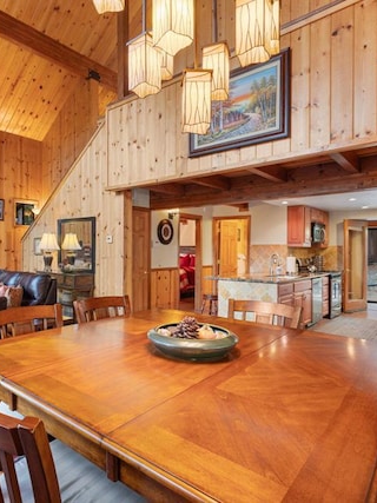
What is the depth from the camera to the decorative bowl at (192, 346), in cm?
141.7
